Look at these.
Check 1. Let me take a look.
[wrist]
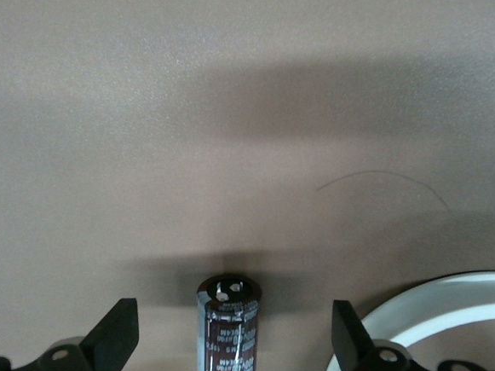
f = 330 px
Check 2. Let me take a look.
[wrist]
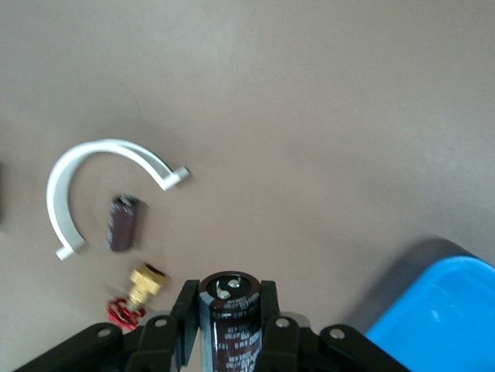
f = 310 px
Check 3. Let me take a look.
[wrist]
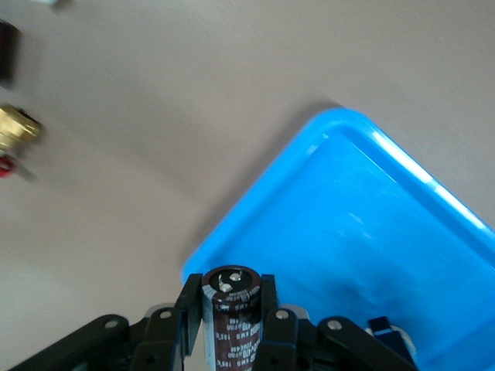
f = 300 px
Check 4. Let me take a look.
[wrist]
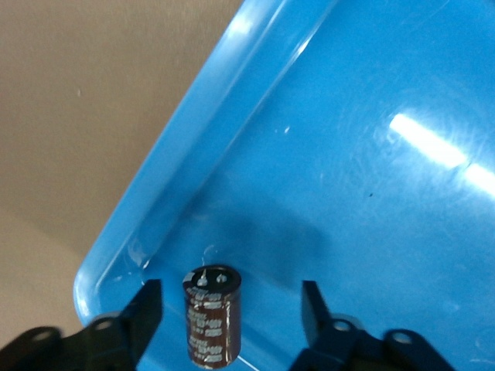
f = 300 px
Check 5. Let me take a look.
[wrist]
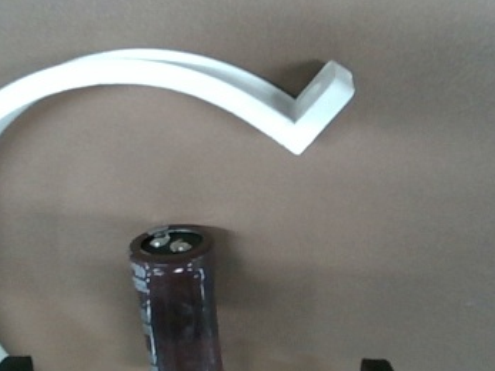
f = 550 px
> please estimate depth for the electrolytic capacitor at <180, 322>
18.4cm
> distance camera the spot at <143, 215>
20.1cm
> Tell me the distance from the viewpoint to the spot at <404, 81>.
18.2cm
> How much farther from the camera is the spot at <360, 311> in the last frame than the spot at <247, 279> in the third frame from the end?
6.2cm
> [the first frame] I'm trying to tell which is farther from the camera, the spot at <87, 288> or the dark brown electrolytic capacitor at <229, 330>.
the spot at <87, 288>
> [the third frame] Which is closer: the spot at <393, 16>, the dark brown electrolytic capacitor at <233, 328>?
the dark brown electrolytic capacitor at <233, 328>
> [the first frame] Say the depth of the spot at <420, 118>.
14.1cm
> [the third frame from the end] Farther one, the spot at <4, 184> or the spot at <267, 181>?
the spot at <4, 184>
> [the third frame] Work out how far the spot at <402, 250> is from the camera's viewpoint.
31.9cm
